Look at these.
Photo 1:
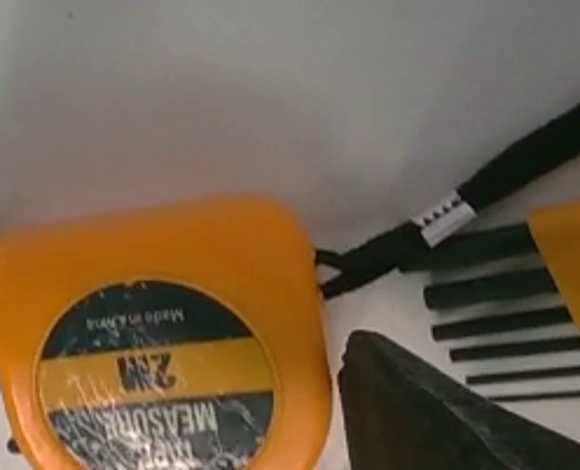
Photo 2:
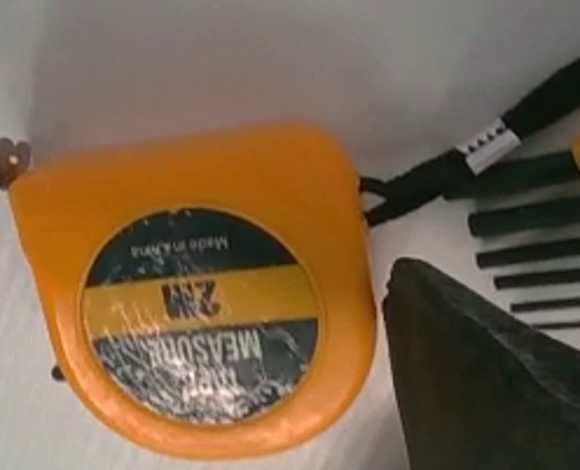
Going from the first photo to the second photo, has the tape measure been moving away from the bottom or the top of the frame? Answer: The bottom.
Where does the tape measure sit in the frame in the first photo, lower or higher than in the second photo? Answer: Lower.
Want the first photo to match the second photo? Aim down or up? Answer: Down.
